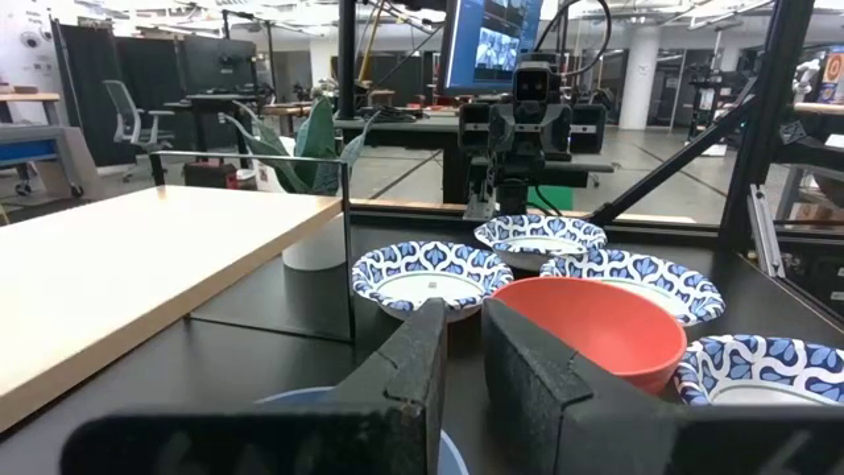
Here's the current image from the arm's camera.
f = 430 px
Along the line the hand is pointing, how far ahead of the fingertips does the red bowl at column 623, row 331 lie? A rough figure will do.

Roughly 23 cm.

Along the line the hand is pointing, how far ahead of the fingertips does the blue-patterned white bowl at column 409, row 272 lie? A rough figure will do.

Roughly 39 cm.

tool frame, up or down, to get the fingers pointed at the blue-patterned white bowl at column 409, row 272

Down.

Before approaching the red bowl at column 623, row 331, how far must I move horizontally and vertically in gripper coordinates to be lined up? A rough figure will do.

Right by 16 cm, down by 15 cm.

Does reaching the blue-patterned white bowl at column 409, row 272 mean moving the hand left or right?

Left.

